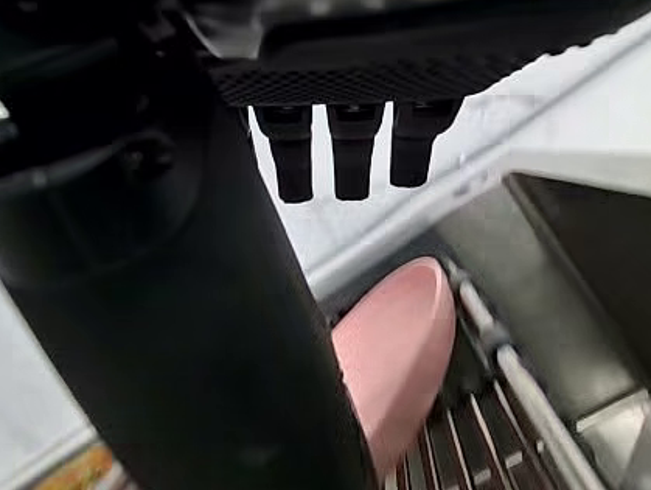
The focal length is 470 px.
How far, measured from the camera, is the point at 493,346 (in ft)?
0.681

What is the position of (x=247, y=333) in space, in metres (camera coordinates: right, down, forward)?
(-0.010, 0.012, 0.063)

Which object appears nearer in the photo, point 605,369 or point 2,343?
point 605,369

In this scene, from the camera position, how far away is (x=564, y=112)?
44.0 cm

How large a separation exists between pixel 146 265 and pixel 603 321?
33.8cm

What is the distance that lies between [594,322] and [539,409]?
0.644ft

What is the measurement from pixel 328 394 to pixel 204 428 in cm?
2.0

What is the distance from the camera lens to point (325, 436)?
0.249 feet

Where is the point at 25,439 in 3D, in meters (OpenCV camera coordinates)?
(-0.383, 0.247, 0.604)

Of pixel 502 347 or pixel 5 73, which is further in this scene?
pixel 502 347

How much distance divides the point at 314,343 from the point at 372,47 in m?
0.043

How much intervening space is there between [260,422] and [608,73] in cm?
49.8

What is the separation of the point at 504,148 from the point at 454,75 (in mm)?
427

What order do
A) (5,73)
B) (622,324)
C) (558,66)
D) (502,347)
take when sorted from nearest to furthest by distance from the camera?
(5,73), (502,347), (622,324), (558,66)

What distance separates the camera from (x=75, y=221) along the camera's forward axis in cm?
5.0

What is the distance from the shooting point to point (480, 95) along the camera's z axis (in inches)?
18.07

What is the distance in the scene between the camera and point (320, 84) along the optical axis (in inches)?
2.78

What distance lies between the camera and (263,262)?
0.206ft

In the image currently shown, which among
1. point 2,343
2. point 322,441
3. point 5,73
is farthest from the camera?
point 2,343

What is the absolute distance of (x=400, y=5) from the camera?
1.96 inches

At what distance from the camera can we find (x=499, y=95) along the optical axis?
0.457 m

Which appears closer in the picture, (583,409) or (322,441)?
(322,441)

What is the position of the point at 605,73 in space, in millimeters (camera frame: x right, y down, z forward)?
(265, -163, 442)
